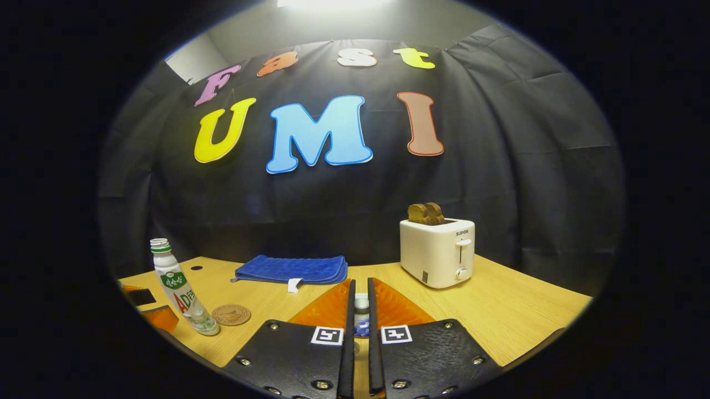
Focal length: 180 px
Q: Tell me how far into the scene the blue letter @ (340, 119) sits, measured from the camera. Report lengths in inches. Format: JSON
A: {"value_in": 21.6}
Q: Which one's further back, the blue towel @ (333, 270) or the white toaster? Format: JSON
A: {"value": "blue towel"}
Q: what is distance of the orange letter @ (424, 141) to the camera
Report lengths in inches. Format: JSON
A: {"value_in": 22.7}
